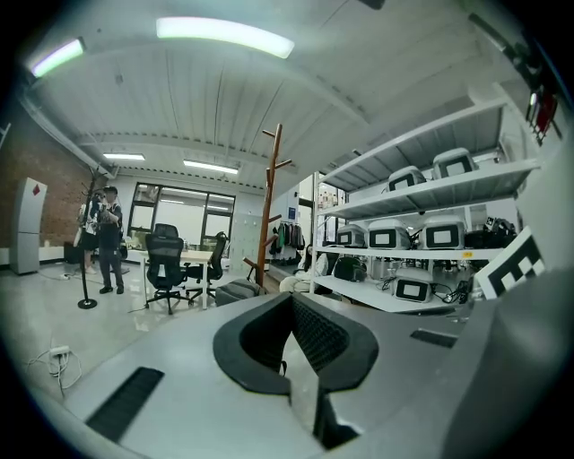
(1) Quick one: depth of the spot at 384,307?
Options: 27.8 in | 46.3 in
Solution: 27.8 in
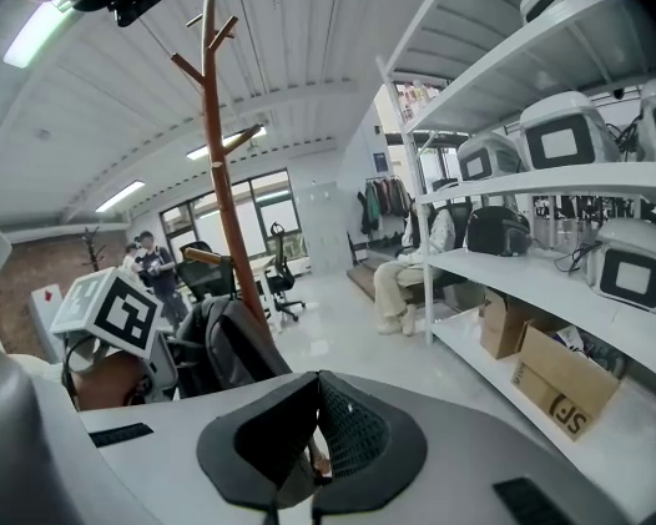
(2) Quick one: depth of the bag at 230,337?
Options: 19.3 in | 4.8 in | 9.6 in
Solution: 9.6 in
